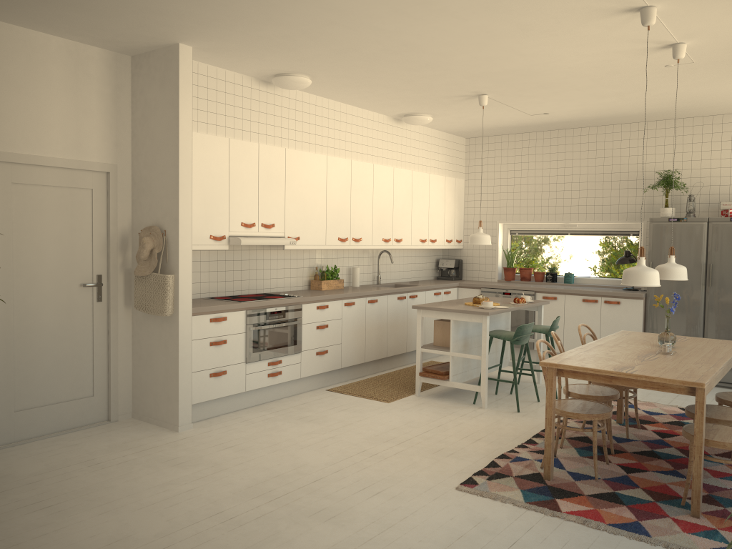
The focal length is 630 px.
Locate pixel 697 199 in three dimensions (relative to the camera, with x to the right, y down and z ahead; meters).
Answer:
(3.70, -0.79, 7.08)

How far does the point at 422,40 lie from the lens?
4509 millimetres

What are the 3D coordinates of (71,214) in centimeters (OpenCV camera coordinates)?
(-220, -42, 472)

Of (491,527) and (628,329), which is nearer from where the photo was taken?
(491,527)

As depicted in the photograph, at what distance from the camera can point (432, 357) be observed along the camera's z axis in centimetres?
796

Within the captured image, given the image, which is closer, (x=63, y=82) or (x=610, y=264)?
(x=63, y=82)

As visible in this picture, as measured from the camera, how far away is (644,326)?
7012 mm

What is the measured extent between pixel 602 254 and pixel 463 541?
5.59 meters

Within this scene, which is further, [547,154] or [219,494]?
[547,154]

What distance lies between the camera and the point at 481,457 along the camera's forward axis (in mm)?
4348

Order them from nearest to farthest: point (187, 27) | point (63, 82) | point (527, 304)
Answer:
point (187, 27), point (63, 82), point (527, 304)

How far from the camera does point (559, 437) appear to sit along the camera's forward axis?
4.74m

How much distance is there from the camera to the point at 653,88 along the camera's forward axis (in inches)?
228

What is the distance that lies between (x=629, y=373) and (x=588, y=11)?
2199 millimetres

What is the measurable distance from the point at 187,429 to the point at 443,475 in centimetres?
204

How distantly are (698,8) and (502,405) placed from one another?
3467 millimetres

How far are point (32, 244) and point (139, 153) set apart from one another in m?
1.06

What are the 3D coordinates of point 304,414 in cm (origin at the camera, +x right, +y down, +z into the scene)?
(-52, 122, 532)

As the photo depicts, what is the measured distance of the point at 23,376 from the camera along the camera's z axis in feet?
14.7

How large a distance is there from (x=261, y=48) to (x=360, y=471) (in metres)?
3.12

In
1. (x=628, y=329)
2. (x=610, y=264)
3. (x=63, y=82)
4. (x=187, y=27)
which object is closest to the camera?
(x=187, y=27)

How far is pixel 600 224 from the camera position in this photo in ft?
25.8

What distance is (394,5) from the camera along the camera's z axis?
384 centimetres
